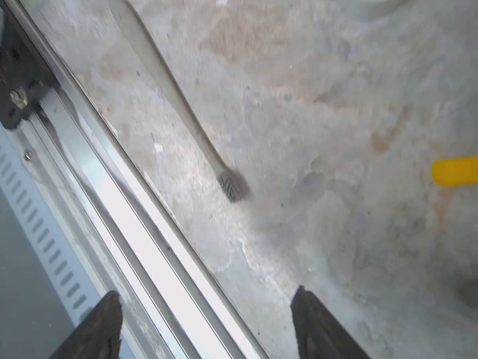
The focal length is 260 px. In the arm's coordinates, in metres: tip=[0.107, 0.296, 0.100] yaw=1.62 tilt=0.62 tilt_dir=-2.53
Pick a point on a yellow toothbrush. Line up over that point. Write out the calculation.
Yellow toothbrush: at (469, 169)
Spot straight below the gripper: (258, 238)
Error right in the picture ≈ 0.110 m
Error up in the picture ≈ 0.046 m
Picture right, in the arm's axes = (cos(yaw), sin(yaw)) = (cos(1.62), sin(1.62)) = (-0.049, 0.999)
Picture up, in the arm's axes = (-sin(yaw), cos(yaw)) = (-0.999, -0.049)
Move = error right * picture right + error up * picture up = 0.110 * (-0.049, 0.999) + 0.046 * (-0.999, -0.049) = (-0.051, 0.108) m
Goal = tip + move = (0.107, 0.296) + (-0.051, 0.108) = (0.056, 0.404) m
Distance to move = sqrt((-0.051)^2 + 0.108^2) = 0.119 m
Already lined up (within 0.02 m)? 0.119 >= 0.02, so no
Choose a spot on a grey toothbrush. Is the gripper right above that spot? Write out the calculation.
Grey toothbrush: at (124, 12)
Spot straight below the gripper: (258, 238)
Error right in the picture ≈ -0.115 m
Error up in the picture ≈ 0.170 m
Picture right, in the arm's axes = (cos(yaw), sin(yaw)) = (cos(1.62), sin(1.62)) = (-0.049, 0.999)
Picture up, in the arm's axes = (-sin(yaw), cos(yaw)) = (-0.999, -0.049)
Move = error right * picture right + error up * picture up = -0.115 * (-0.049, 0.999) + 0.170 * (-0.999, -0.049) = (-0.164, -0.123) m
Goal = tip + move = (0.107, 0.296) + (-0.164, -0.123) = (-0.057, 0.173) m
Distance to move = sqrt((-0.164)^2 + (-0.123)^2) = 0.205 m
Lined up (within 0.02 m)? 0.205 >= 0.02, so no
